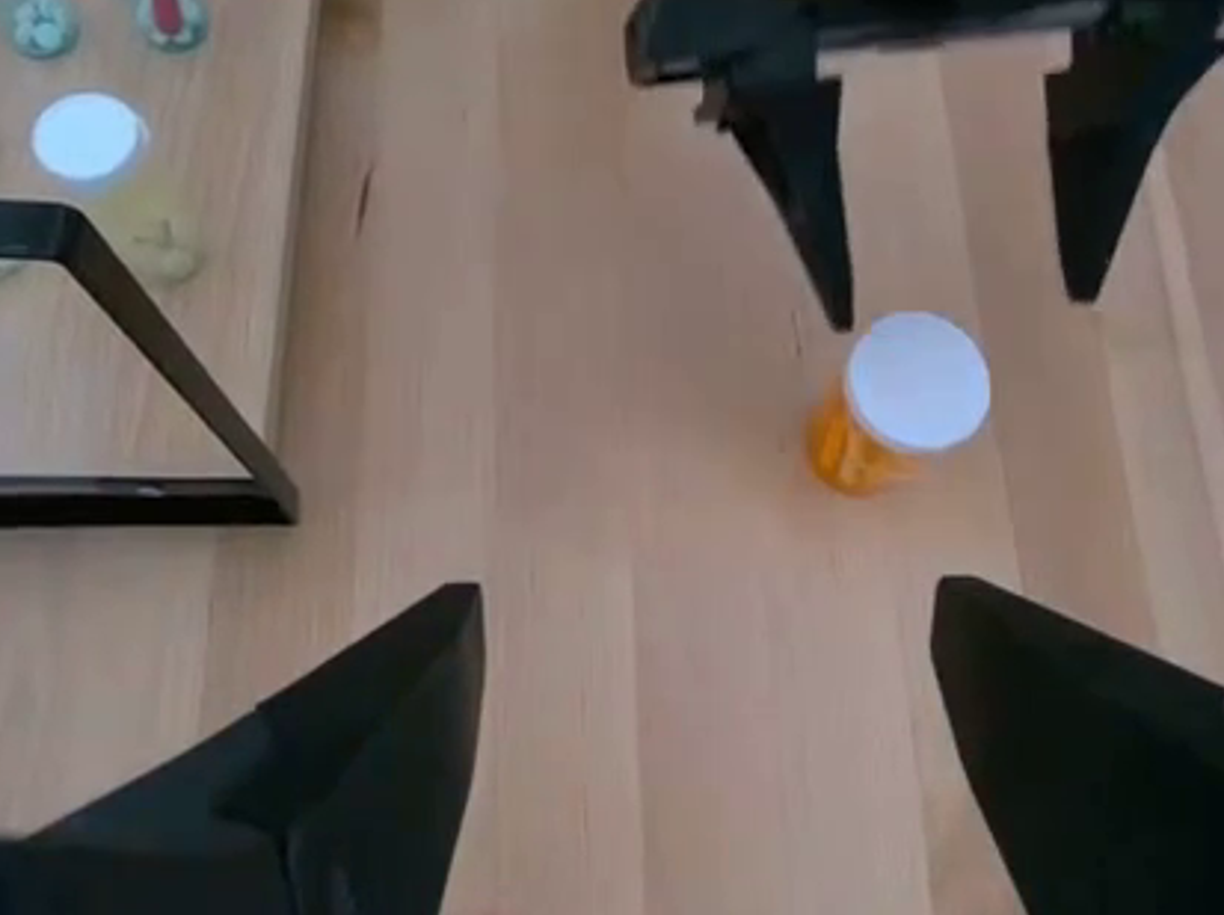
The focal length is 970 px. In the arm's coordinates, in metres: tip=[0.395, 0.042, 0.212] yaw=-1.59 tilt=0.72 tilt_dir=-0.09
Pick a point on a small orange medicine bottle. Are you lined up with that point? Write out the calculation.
Small orange medicine bottle: at (908, 404)
Where the gripper would land, going straight down: (623, 750)
Gap right in the image ~ 0.083 m
Gap up in the image ~ 0.098 m
Image right, in the arm's axes = (cos(yaw), sin(yaw)) = (cos(-1.59), sin(-1.59)) = (-0.019, -1.000)
Image up, in the arm's axes = (-sin(yaw), cos(yaw)) = (1.000, -0.019)
Move = gap right * image right + gap up * image up = 0.083 * (-0.019, -1.000) + 0.098 * (1.000, -0.019) = (0.096, -0.085) m
Goal = tip + move = (0.395, 0.042) + (0.096, -0.085) = (0.491, -0.043) m
Distance to move = sqrt(0.096**2 + (-0.085)**2) = 0.128 m
Lined up (within 0.02 m)? 0.128 >= 0.02, so no
